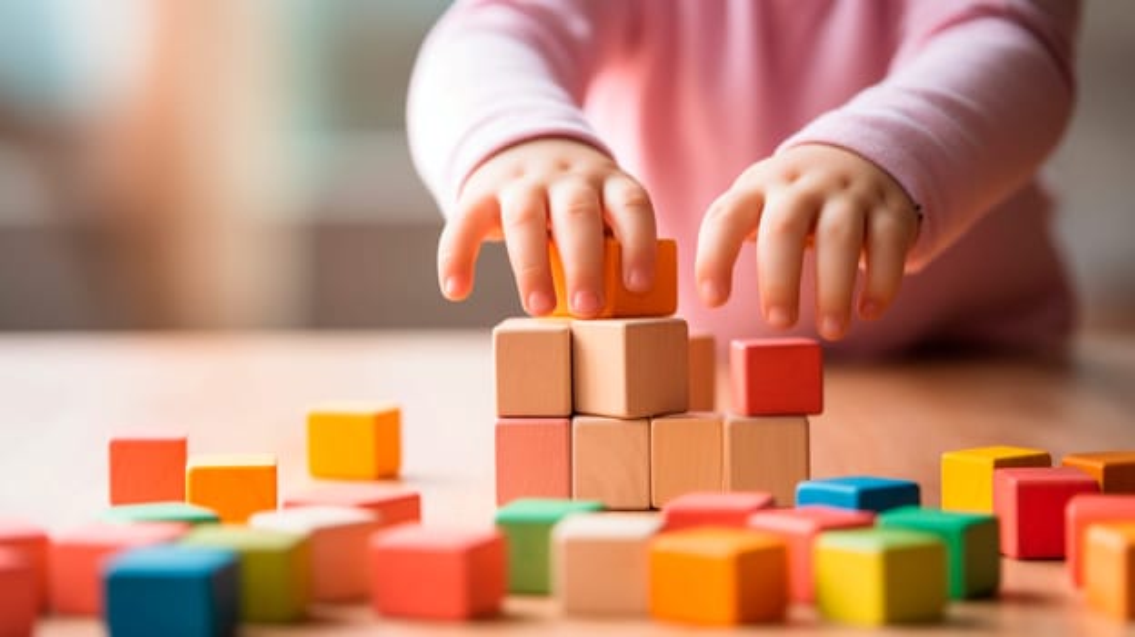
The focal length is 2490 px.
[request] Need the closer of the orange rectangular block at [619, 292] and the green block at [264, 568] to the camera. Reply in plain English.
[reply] Pretty sure it's the green block.
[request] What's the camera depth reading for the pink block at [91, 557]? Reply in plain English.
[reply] 25.4 inches from the camera.
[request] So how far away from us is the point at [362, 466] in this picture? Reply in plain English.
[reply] That's 34.2 inches.
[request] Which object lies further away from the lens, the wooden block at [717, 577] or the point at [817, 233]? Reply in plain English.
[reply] It would be the point at [817, 233].
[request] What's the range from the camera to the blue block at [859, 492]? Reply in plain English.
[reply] Approximately 27.6 inches.
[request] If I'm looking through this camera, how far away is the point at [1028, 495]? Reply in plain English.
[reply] Depth: 27.5 inches.
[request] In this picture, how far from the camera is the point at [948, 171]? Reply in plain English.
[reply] The point at [948, 171] sits about 35.8 inches away.
